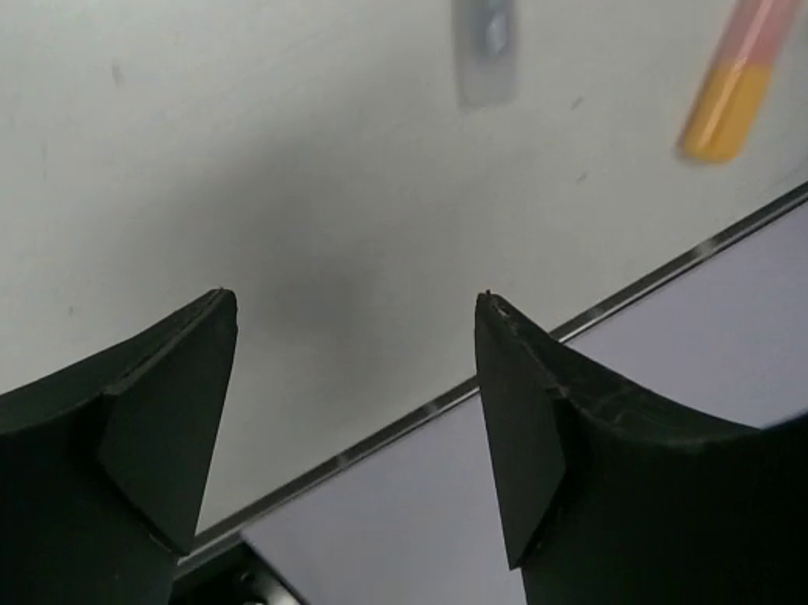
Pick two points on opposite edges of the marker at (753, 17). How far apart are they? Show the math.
Physical size: about 2.4 cm
Endpoints: (735, 9), (788, 32)
Apparent size = sqrt((788 - 735)^2 + (32 - 9)^2) = 58 px
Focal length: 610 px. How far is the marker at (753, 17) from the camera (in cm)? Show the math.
Depth = focal length * physical size / apparent size = 610 * 2.4 / 58 = 25.2 cm
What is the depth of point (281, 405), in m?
0.29
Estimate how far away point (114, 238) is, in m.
0.24
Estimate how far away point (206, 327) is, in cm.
12.7
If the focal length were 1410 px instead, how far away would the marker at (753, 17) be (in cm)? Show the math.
Depth = focal length * physical size / apparent size = 1410 * 2.4 / 58 = 58.3 cm
